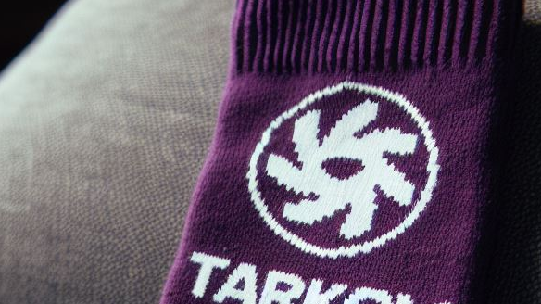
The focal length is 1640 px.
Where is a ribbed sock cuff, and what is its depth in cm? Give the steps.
Location: (377, 19)
Edges: (234, 30), (522, 6)
Span in pixels = sqrt((522 - 234)^2 + (30 - 6)^2) = 289 px
Real span: about 8.7 cm
Distance = focal length * real span / span in pixels = 1640 * 8.7 / 289 = 49.4 cm
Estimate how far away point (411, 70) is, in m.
0.492
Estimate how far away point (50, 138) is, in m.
0.549
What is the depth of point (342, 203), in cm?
49.3
